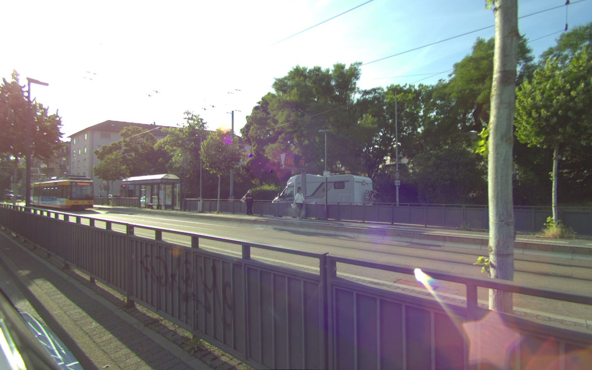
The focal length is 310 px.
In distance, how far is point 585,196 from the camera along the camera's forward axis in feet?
65.5

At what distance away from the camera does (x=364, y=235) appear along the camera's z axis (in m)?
11.4

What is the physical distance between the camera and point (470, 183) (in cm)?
1980

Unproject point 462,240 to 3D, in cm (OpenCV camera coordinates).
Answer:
(521, 166, 934)

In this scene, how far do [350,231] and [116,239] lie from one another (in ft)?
25.9

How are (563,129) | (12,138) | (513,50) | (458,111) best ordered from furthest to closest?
(458,111)
(12,138)
(563,129)
(513,50)

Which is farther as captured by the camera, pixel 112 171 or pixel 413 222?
pixel 112 171

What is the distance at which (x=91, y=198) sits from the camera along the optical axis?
30.8 m

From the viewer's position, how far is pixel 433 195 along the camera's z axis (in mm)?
19639

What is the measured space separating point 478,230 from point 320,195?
8.63 meters

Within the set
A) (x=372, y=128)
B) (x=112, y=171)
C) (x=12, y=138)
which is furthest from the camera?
(x=112, y=171)

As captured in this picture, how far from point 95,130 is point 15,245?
7054 cm

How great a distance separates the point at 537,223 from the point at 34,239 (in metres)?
14.7

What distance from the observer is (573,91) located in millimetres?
8916

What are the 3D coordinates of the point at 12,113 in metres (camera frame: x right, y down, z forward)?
(-11.66, -2.85, 12.86)

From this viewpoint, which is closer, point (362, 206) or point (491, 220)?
point (491, 220)

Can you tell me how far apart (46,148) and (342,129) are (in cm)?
1857

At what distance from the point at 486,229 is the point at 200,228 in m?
12.1

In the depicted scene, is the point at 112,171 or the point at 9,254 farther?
the point at 112,171

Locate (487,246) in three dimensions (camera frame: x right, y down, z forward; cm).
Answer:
(562, 174, 879)

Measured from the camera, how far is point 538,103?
31.8 feet

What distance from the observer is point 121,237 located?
29.7 feet

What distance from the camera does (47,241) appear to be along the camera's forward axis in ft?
20.7
